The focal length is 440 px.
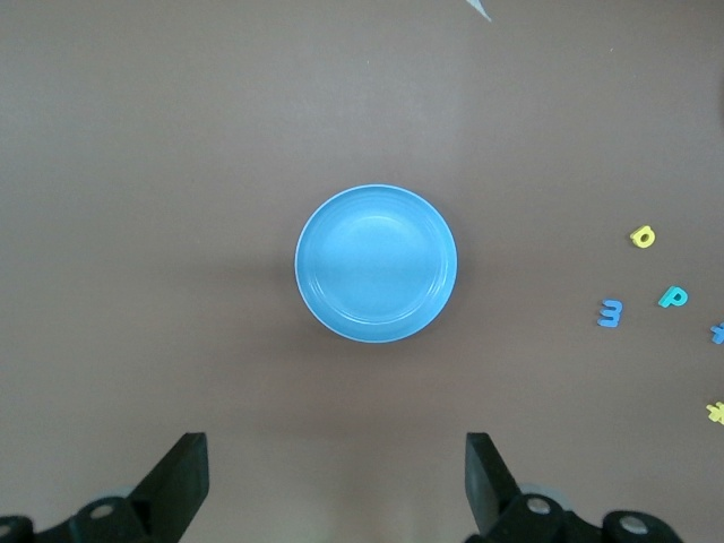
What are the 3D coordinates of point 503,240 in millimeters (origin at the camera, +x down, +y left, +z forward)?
(-46, -175, 554)

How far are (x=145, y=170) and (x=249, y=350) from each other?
25.7 cm

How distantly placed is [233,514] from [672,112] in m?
0.790

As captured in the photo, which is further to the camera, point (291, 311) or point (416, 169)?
point (291, 311)

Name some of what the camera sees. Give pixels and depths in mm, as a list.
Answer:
- blue plate (376, 264): 550 mm

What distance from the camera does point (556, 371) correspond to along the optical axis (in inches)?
23.46

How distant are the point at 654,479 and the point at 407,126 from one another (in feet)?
2.025

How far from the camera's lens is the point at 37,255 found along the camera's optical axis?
54.3 centimetres

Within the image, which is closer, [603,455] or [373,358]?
[373,358]

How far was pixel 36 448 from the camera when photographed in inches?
23.71

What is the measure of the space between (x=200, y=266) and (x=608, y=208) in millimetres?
518

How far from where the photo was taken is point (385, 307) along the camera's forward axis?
0.561 m

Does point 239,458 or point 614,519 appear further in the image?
point 239,458

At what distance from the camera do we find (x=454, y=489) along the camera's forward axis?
0.633 metres

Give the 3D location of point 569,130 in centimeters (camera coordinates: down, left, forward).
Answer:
(-17.6, -24.6, 52.6)

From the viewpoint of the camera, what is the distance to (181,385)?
0.587 metres

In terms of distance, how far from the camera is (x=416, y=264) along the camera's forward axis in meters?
0.551

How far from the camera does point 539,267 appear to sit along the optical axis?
0.563 metres
